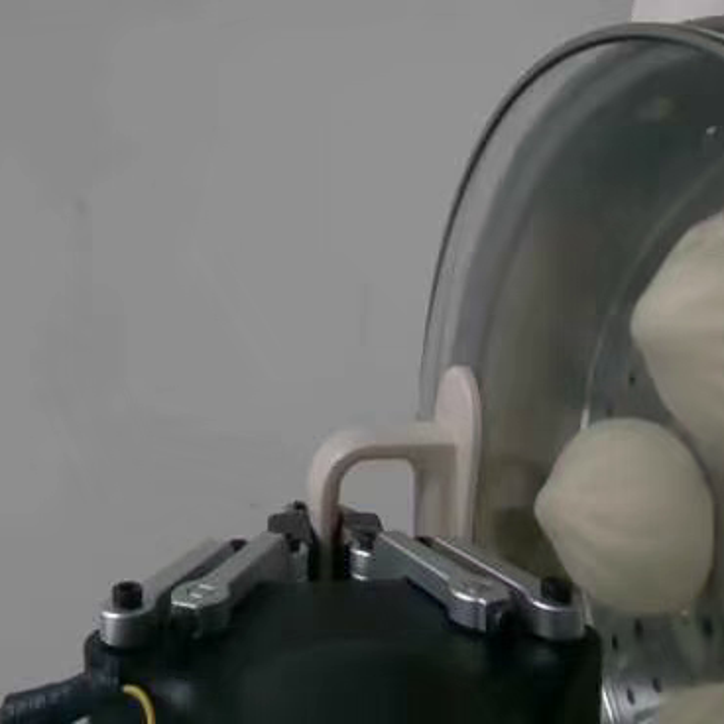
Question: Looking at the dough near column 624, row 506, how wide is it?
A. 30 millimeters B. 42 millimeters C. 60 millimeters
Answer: C

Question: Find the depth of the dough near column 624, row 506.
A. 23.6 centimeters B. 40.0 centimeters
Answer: A

